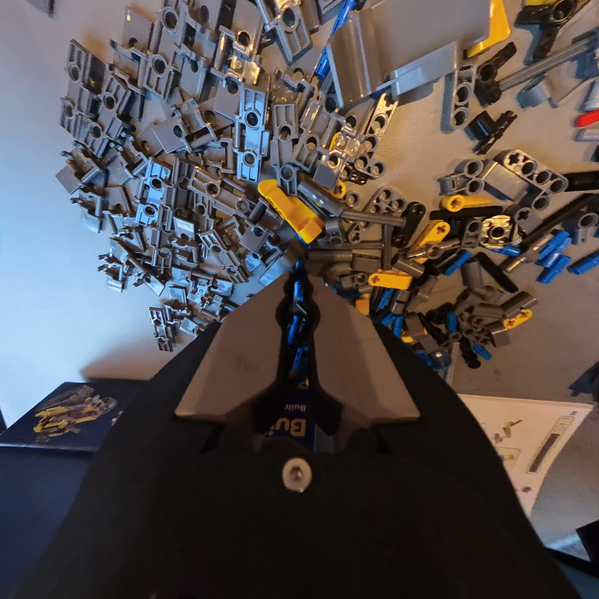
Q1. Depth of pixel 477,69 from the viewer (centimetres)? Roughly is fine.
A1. Estimated at 10 centimetres.

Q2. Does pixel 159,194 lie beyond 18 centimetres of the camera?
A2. Nope

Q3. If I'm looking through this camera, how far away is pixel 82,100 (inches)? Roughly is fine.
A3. It's 5 inches away.

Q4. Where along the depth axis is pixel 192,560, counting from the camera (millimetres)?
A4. I'd estimate 40 millimetres.

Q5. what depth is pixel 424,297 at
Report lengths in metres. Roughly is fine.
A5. The depth is 0.14 metres.

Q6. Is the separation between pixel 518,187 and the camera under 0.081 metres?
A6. Nope

